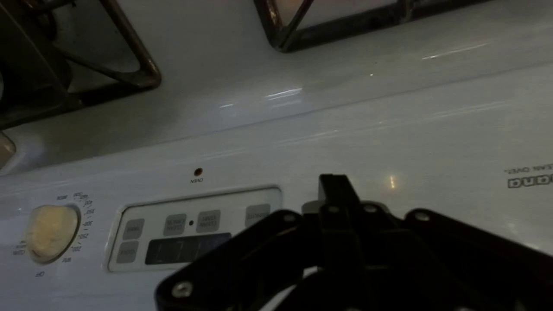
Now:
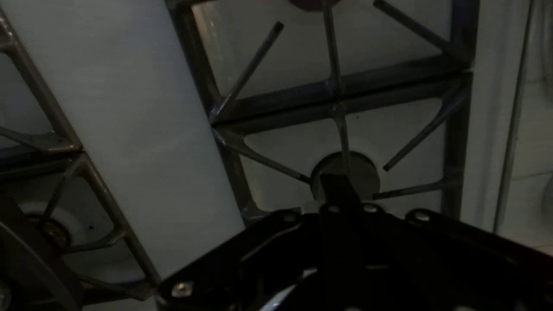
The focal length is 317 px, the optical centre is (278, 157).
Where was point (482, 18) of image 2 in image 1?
out of view
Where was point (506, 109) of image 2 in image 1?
out of view
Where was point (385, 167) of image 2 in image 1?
out of view
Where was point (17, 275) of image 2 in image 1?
[2, 52]
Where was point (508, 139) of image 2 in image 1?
out of view
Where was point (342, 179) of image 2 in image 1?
on the gripper
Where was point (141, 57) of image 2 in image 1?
out of view
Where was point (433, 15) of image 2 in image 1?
out of view
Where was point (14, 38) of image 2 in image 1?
out of view
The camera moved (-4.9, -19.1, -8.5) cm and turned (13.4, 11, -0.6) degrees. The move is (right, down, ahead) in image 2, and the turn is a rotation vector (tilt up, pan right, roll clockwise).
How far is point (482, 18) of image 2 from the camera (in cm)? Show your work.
Same point in image 1: out of view, so can't triangulate
Depth: about 28.3 cm
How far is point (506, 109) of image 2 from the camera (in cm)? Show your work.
Same point in image 1: out of view, so can't triangulate
Depth: about 32.4 cm
